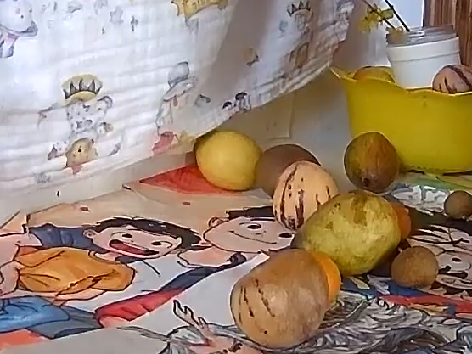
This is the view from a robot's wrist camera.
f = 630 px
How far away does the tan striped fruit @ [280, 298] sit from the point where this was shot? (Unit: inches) 11.1 in
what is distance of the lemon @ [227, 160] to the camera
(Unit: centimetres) 54.0 cm
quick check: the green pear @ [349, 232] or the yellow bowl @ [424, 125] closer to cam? The green pear
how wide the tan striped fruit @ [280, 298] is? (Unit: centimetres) 4.8 cm
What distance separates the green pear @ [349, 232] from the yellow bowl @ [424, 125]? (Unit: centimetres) 29.2 cm
